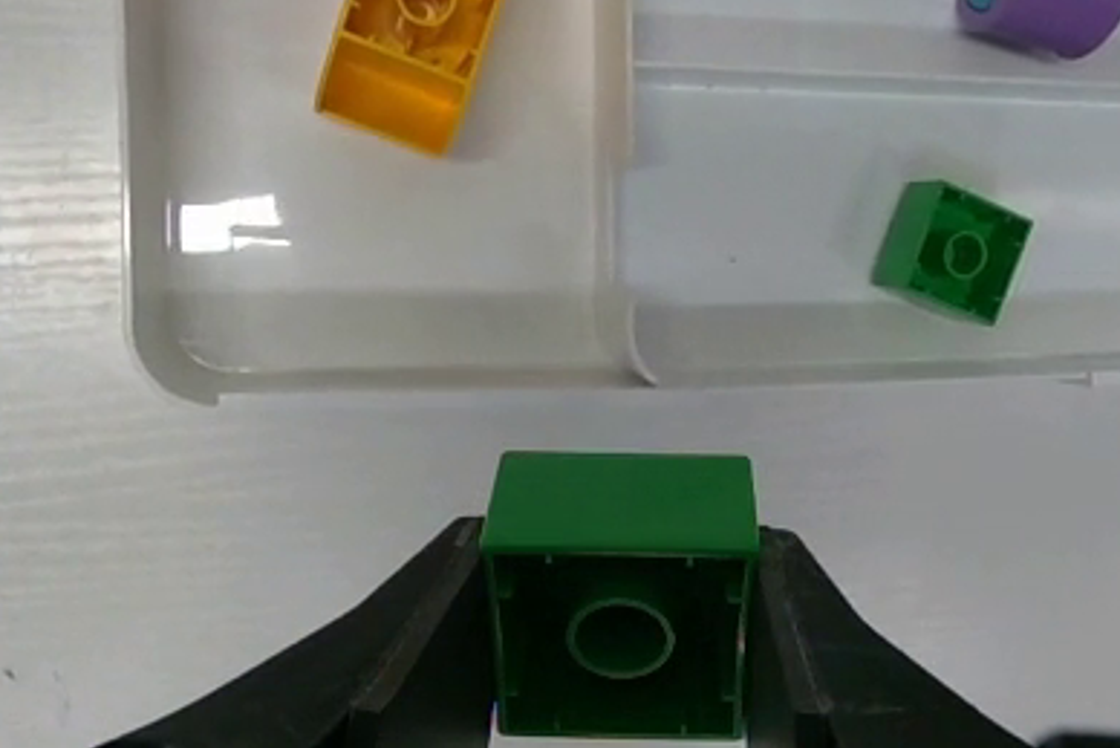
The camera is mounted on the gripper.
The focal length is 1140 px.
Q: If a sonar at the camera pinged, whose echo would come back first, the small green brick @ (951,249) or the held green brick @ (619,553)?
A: the held green brick
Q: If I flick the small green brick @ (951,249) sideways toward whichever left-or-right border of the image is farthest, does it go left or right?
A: left
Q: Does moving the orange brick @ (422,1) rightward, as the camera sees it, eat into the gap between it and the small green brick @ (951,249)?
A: yes
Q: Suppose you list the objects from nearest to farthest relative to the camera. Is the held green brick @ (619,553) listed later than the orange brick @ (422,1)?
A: no
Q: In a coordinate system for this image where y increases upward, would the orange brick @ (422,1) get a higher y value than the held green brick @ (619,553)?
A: yes
